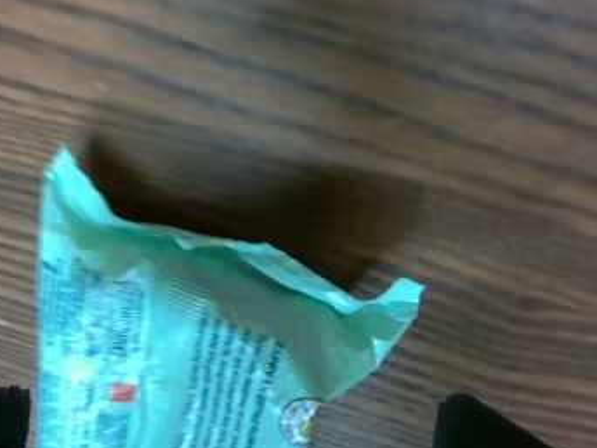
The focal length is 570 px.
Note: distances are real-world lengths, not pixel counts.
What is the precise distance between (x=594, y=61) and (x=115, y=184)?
4.13 inches

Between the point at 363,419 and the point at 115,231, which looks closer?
the point at 115,231

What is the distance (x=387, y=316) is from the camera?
0.402 ft

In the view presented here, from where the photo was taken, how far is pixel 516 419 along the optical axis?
14.5 cm

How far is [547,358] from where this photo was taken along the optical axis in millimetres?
139

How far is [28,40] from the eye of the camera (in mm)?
120

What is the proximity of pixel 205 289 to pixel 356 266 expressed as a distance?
3.9 cm

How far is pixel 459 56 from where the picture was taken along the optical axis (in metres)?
0.118

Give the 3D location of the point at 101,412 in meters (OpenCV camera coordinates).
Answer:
(-0.044, 0.042, 0.122)

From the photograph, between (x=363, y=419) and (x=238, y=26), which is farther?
(x=363, y=419)

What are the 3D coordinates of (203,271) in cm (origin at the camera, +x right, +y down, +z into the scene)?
(-1.9, 1.0, 11.4)

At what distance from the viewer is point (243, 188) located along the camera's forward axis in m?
0.129

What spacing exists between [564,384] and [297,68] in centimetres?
9.7

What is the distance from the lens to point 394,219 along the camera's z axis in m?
0.130

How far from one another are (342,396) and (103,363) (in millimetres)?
62

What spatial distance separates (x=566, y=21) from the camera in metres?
0.115

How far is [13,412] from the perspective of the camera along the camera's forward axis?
0.286 feet

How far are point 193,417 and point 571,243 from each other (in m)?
0.090

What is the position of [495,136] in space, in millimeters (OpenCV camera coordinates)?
(41, -18, 123)

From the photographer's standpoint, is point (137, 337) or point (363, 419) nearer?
point (137, 337)

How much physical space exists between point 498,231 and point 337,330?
4.3 centimetres
